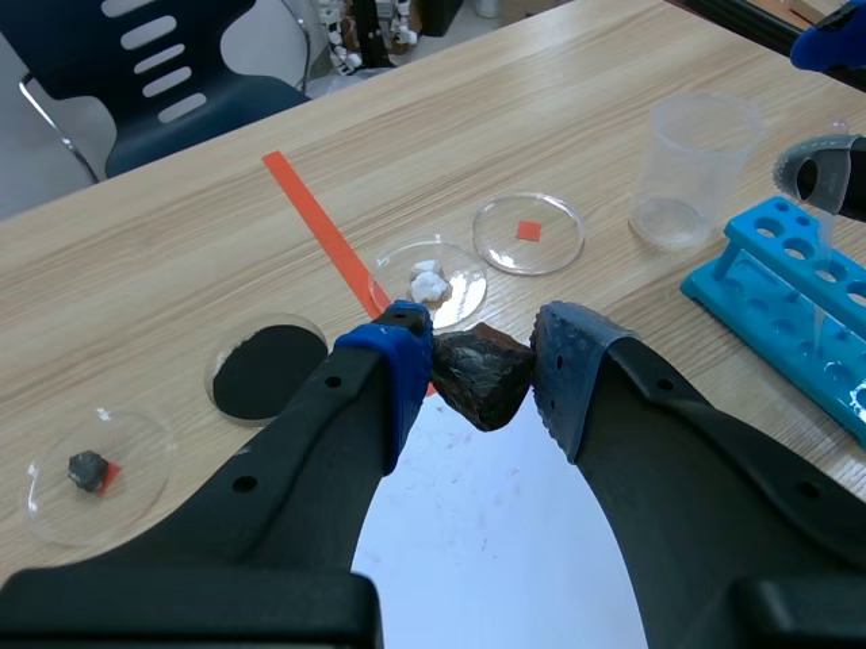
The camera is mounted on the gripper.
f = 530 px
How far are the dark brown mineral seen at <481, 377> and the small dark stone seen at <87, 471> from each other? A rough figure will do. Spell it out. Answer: Thirty centimetres.
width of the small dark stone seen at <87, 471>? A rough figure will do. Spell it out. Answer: Two centimetres.
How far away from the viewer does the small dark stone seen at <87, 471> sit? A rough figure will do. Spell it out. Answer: Thirty-two centimetres.
